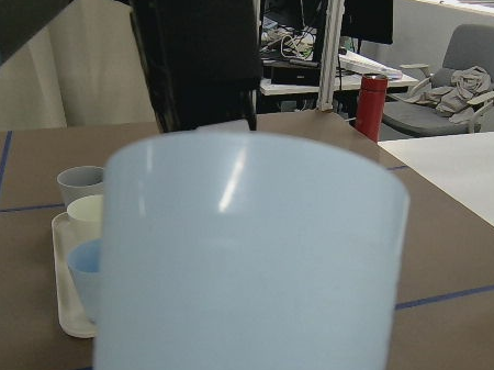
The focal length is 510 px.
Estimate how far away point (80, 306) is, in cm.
63.3
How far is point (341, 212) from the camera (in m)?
0.113
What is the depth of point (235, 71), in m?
0.175
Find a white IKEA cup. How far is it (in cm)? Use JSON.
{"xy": [253, 244], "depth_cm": 10.8}
